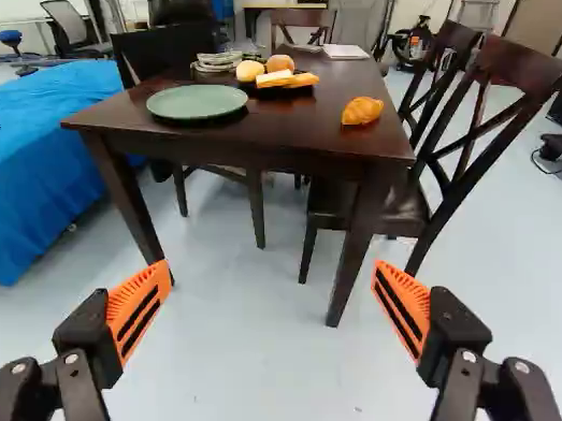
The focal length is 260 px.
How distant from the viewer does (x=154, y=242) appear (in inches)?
34.91

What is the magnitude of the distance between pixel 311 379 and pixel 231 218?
0.866 m

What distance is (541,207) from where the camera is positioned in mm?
1589

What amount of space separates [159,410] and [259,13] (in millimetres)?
4654

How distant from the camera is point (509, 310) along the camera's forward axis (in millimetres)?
1058

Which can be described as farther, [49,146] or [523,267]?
[523,267]

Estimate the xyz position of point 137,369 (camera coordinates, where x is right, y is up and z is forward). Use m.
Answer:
(-0.492, -0.546, 0.830)

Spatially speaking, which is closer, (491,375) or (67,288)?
(491,375)

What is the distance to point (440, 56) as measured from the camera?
1114 millimetres

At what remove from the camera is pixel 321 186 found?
923 mm

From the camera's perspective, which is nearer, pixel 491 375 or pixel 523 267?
pixel 491 375

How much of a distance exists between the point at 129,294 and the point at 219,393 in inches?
34.14

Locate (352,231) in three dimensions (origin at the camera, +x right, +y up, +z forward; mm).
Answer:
(184, -55, 665)

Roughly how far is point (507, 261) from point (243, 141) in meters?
1.439

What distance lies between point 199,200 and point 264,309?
0.817 m

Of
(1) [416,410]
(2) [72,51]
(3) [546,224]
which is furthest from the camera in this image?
(2) [72,51]

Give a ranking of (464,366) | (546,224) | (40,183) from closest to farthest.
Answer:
(464,366), (40,183), (546,224)

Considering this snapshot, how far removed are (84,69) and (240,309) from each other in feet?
6.534

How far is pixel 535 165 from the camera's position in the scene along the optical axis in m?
1.976

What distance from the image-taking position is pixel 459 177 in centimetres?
79.0

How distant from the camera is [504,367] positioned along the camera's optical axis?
4.21 inches

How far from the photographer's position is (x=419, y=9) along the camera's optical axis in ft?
12.889

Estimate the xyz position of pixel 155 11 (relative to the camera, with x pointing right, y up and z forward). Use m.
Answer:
(-1.385, 2.194, 2.700)
